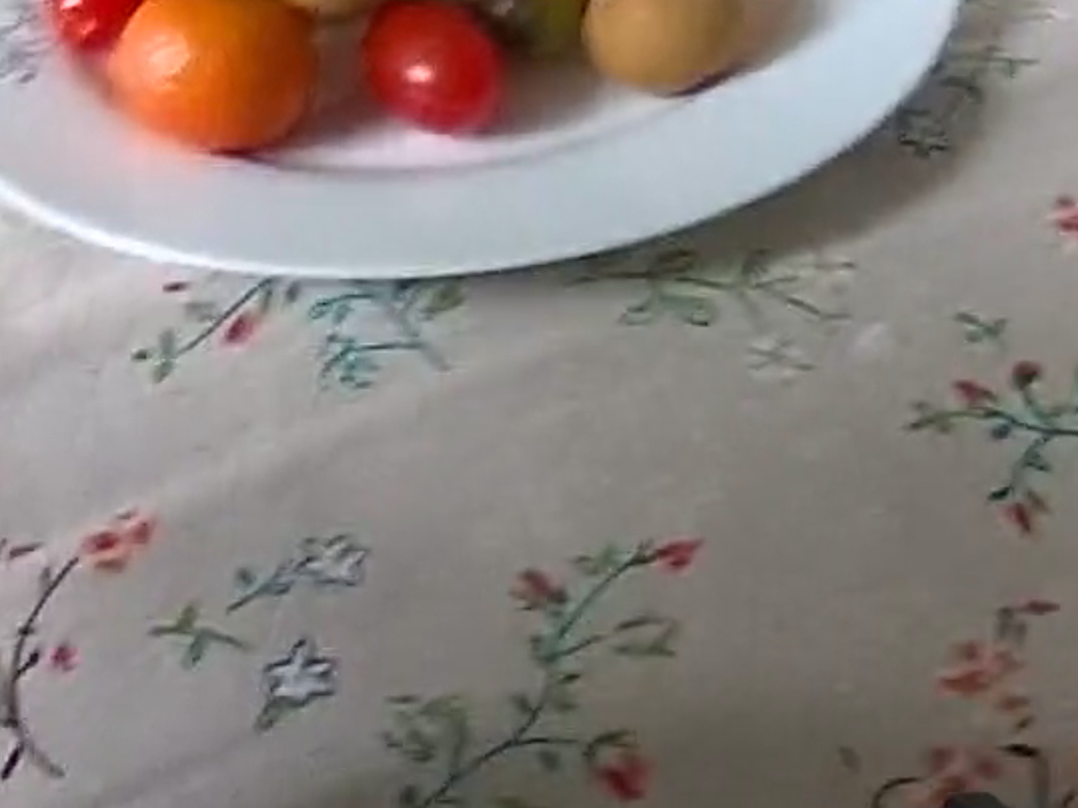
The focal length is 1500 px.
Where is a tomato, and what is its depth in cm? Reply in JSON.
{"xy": [427, 53], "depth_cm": 24.0}
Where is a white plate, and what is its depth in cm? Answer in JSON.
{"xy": [584, 171], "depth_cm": 23.3}
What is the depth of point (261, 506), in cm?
20.9
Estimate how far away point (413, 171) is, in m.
0.243
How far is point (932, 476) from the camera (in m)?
0.202
